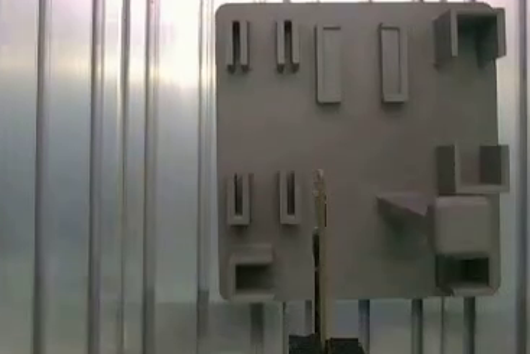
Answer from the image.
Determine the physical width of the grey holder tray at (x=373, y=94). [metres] roughly 0.202 metres
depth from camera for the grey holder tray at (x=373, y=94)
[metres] roughly 0.421 metres
